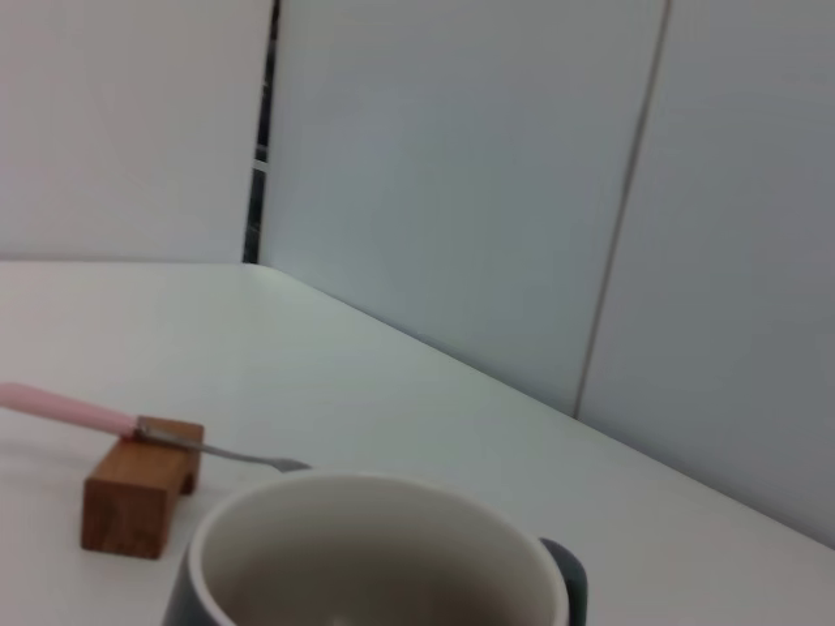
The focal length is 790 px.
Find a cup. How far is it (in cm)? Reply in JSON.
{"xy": [320, 548], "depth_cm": 19.6}
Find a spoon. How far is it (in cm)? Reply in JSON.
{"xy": [24, 398], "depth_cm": 32.1}
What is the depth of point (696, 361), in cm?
47.6
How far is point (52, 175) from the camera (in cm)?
66.5
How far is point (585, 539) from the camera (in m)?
0.382
